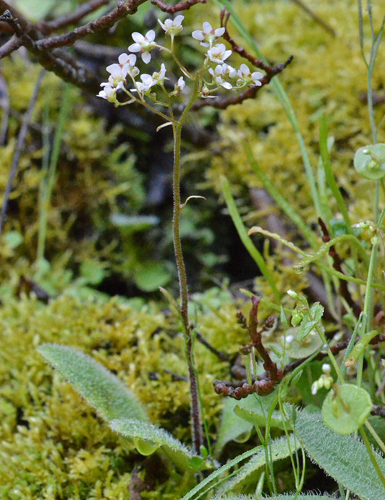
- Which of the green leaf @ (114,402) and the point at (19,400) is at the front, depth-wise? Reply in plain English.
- Out of the green leaf @ (114,402) and the point at (19,400), closest to the camera is the green leaf @ (114,402).
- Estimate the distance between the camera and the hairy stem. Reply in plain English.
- From the viewpoint of this photo, the hairy stem is 209 mm away.
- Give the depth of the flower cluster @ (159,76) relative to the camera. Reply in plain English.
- Looking through the camera, the flower cluster @ (159,76) is about 186 mm away.
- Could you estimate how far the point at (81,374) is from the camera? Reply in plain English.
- From the viewpoint of this photo, the point at (81,374) is 232 mm away.
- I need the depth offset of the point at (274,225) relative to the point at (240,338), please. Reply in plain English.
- The camera's distance to the point at (274,225) is greater than its distance to the point at (240,338) by 61 mm.
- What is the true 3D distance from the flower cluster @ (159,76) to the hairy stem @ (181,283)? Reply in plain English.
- In the real scene, the flower cluster @ (159,76) and the hairy stem @ (181,283) are separated by 63 mm, point to point.
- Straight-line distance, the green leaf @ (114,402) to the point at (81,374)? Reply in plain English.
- The distance of the green leaf @ (114,402) from the point at (81,374) is about 15 mm.
